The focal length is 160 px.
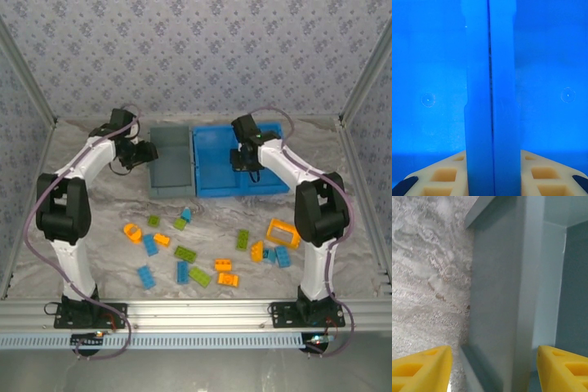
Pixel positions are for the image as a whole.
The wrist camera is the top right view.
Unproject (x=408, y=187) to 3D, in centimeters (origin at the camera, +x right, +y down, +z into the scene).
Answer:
(-2.9, 3.2, 5.7)

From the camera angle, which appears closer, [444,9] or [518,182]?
[518,182]

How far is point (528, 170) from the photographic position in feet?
0.222

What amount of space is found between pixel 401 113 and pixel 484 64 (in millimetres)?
152

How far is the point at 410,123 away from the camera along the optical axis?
0.587 feet

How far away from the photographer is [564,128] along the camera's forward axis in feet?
0.551

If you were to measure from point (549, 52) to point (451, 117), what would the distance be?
0.124 metres

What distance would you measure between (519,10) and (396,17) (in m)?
0.133

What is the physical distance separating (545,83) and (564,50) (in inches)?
1.58

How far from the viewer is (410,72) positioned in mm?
177

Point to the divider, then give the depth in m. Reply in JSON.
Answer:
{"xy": [488, 102], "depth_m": 0.067}

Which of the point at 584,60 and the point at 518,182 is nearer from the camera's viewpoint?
the point at 518,182

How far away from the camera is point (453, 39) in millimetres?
171

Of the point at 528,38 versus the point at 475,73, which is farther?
the point at 528,38

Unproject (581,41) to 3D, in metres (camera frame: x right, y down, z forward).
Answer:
(0.095, -0.059, 0.162)

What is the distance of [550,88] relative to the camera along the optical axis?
6.50 inches

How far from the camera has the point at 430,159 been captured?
177mm

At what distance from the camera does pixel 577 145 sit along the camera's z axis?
16.8 cm
